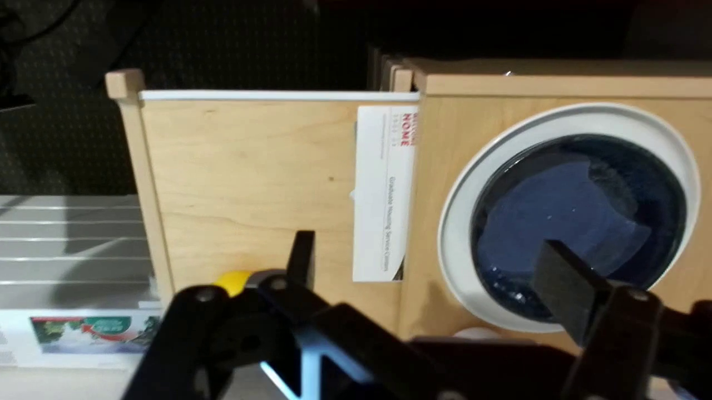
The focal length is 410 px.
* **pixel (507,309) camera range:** 48cm.
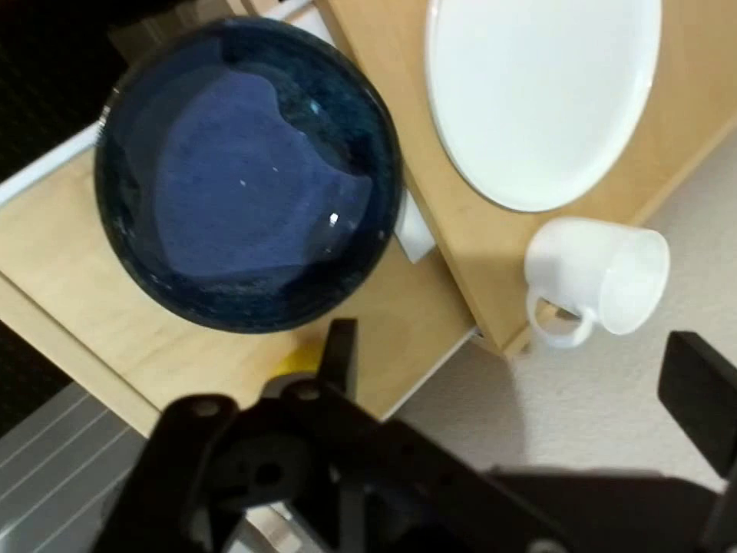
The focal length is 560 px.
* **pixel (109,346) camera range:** 39cm.
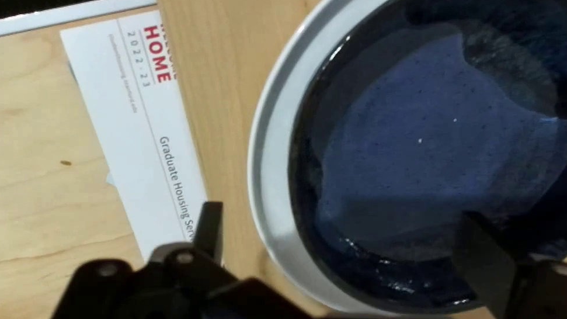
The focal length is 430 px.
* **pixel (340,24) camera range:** 24cm.
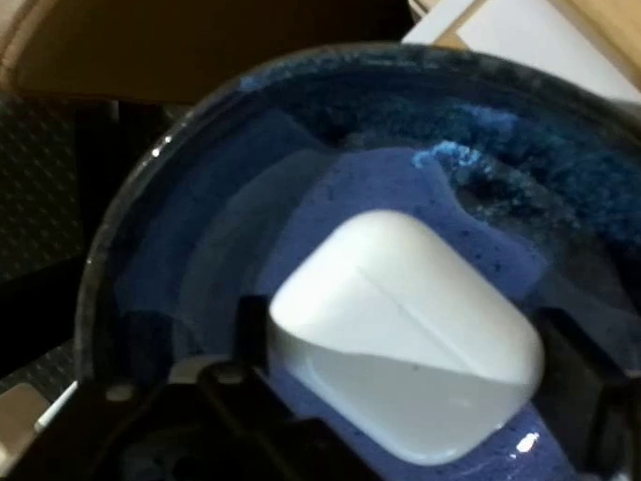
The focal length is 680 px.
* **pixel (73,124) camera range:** 102cm.
